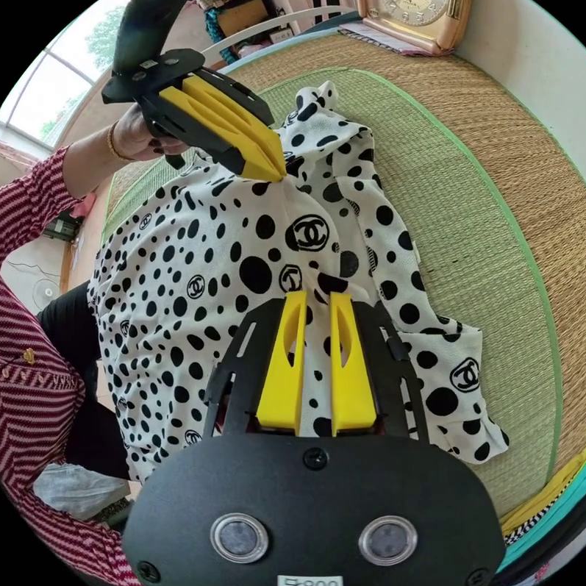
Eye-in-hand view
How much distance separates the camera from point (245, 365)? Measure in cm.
approximately 7.7 centimeters
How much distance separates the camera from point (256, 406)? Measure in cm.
approximately 6.2 centimeters
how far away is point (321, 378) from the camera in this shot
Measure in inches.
approximately 7.6 inches
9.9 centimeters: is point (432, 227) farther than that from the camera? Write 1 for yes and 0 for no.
1
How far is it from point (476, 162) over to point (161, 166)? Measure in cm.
approximately 57.1 centimeters
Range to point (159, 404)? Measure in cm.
approximately 27.3 centimeters
